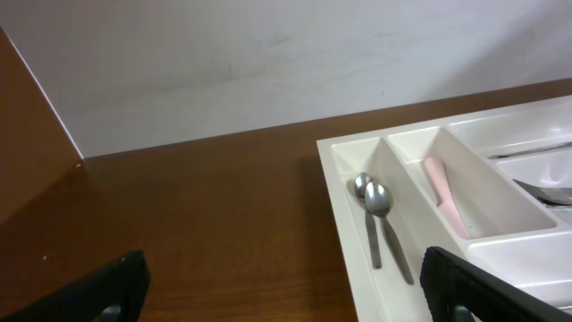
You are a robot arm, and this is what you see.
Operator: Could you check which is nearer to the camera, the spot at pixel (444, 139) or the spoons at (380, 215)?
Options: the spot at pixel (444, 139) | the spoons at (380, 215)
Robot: the spoons at (380, 215)
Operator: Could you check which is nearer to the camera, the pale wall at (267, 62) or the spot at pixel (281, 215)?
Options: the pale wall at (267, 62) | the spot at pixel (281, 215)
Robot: the spot at pixel (281, 215)
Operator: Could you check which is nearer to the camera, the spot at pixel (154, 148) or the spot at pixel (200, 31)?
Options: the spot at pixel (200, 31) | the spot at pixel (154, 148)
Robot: the spot at pixel (200, 31)
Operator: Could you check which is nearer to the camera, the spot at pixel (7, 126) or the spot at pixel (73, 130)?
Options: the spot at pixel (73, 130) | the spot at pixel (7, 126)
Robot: the spot at pixel (7, 126)
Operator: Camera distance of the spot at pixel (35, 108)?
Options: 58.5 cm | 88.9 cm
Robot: 58.5 cm
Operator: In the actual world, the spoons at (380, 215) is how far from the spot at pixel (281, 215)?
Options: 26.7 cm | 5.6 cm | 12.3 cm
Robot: 12.3 cm
